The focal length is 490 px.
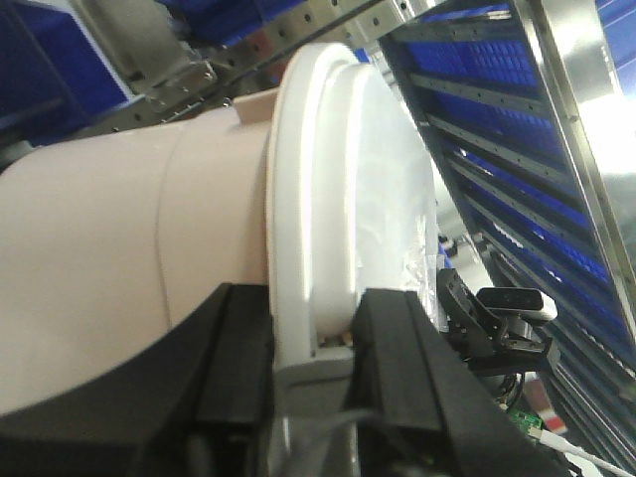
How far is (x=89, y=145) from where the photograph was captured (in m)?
0.162

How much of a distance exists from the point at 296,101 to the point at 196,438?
7.4 centimetres

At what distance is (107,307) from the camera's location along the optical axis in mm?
133

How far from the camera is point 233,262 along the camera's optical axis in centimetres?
11.8

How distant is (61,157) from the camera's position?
0.521ft

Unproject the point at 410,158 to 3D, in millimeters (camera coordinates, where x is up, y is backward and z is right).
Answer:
(22, -179, 38)

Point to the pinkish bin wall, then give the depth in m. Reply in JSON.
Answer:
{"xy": [120, 248], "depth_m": 0.134}

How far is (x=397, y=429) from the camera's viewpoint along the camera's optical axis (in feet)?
0.225

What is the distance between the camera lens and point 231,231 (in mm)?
119

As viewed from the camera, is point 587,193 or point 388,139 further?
point 587,193

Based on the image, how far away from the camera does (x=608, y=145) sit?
2.484 feet

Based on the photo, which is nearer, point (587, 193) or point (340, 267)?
point (340, 267)

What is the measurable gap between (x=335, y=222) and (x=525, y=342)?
33.7 centimetres

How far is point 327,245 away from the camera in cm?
10.5

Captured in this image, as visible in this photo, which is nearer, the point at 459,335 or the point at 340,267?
the point at 340,267

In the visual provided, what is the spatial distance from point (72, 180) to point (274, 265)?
0.080 metres

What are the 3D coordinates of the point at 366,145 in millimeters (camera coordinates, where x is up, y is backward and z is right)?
(20, -134, 16)
